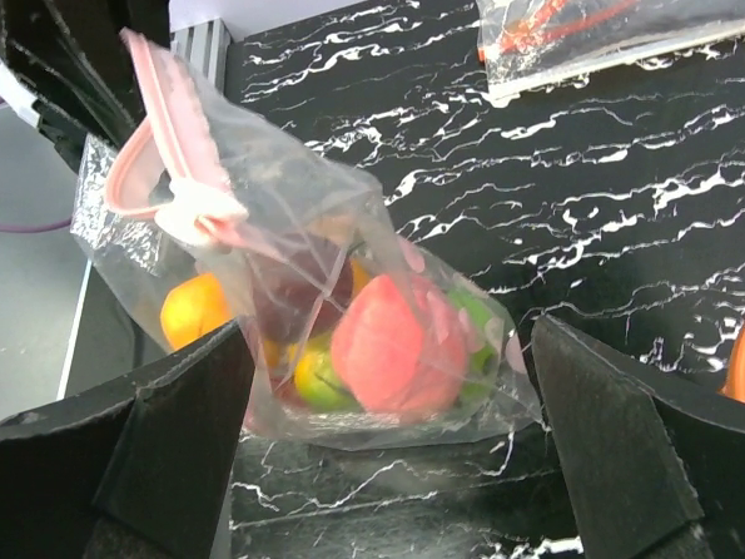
I need to line up with the yellow fruit at pixel x=195, y=308. How far sideways? Measure in inches. Positive means right.
-4.3
Check the distance from my fingertips to the bag at pixel x=562, y=19. Measure in inches.
17.5
How much reach is still needed along the approach axis to get level with the yellow fruit at pixel x=195, y=308? Measure in inches.
2.8
